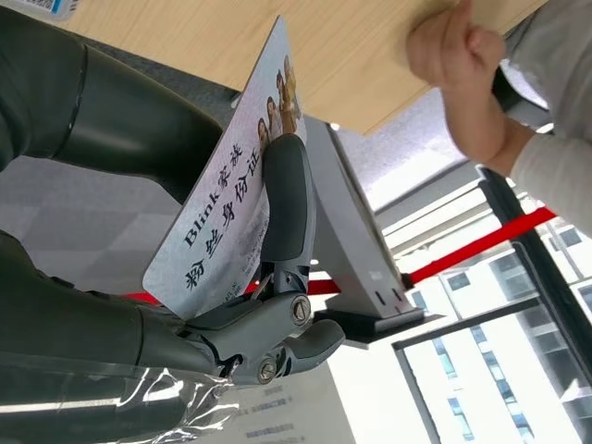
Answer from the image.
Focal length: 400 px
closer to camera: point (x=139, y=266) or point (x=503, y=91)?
point (x=503, y=91)
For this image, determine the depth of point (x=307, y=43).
15.9 inches
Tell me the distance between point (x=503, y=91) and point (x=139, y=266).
99.8 inches
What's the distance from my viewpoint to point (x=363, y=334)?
43.0 inches
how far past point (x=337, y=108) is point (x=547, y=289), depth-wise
97.5 inches
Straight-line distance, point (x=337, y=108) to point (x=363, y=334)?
28.8 inches
